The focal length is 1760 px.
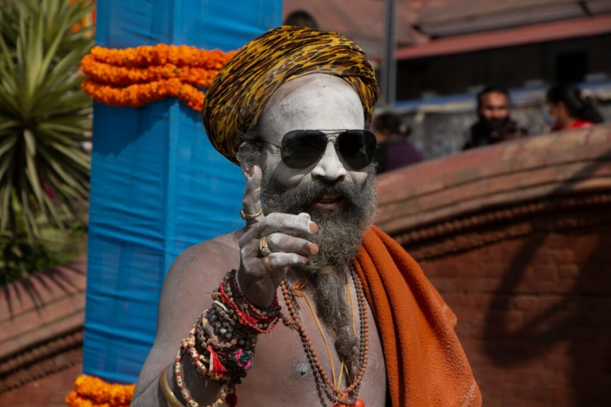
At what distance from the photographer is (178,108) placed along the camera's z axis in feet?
21.6

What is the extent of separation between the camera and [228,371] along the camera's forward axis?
4.14 m

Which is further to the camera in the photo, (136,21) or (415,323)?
(136,21)

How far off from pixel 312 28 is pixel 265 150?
0.50 metres

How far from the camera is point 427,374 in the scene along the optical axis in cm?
544

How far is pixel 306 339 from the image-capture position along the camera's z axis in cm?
514

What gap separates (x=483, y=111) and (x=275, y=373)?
356 inches

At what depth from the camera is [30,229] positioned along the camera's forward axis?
14570 mm

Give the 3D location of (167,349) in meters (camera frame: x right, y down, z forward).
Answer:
(-0.36, 0.38, 4.56)

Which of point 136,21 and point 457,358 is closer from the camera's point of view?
point 457,358

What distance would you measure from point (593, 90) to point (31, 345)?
36.9ft

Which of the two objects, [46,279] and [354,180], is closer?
[354,180]

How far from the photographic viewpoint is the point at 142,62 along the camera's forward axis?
662cm

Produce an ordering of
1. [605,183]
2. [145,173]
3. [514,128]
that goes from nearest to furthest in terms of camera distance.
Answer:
[145,173] → [605,183] → [514,128]

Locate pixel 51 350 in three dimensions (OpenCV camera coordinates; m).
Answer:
(-1.88, 1.09, 13.03)

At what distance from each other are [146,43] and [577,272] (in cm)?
581

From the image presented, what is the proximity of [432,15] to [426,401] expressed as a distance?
2559cm

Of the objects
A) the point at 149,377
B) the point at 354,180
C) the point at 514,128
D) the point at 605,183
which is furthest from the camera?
the point at 514,128

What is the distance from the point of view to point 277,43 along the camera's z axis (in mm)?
5418

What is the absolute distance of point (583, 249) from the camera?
11836 mm

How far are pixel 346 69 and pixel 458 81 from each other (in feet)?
82.4

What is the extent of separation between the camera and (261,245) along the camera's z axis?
3.97 meters

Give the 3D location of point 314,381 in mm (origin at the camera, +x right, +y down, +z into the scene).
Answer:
(27, 514, 5082)
